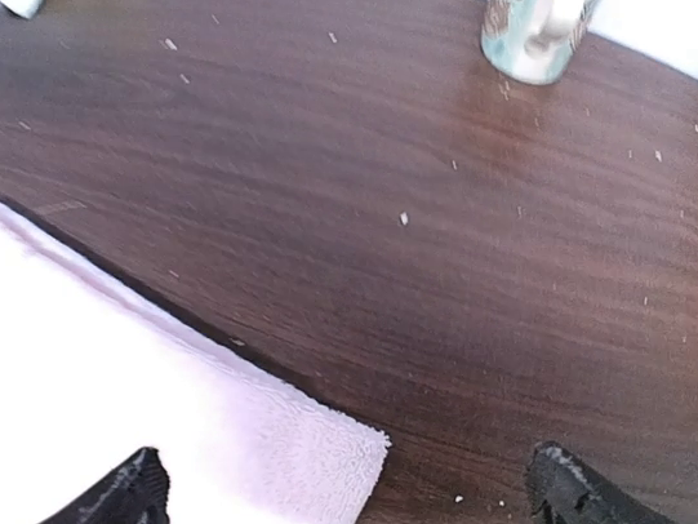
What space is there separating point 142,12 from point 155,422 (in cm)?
37.7

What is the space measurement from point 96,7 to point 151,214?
31.3 centimetres

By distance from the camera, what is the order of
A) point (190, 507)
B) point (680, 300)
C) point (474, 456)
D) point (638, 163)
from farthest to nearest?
point (638, 163)
point (680, 300)
point (474, 456)
point (190, 507)

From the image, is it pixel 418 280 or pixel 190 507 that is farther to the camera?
pixel 418 280

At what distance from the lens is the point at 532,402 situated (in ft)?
0.658

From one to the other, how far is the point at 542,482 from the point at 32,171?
0.345 meters

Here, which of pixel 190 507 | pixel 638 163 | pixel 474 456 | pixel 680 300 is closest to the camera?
pixel 190 507

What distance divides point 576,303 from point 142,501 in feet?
0.748

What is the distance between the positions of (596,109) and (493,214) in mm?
156

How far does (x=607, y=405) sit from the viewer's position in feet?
0.650

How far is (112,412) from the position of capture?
184 mm

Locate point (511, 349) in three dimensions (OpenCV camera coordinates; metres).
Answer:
(0.084, 0.045, 0.213)

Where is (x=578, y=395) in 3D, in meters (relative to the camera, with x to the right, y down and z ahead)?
(0.120, 0.071, 0.202)

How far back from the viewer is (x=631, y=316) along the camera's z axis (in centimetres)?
22.1

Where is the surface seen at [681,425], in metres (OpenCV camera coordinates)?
(0.192, 0.097, 0.191)

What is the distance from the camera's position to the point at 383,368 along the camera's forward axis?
0.682 feet

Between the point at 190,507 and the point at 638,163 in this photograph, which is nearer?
the point at 190,507

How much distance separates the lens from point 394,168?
0.862 ft

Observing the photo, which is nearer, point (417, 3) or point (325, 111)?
point (325, 111)

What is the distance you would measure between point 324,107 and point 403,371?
180mm

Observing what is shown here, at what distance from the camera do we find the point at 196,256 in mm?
232

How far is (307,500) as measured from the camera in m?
0.168

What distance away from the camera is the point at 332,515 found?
165mm
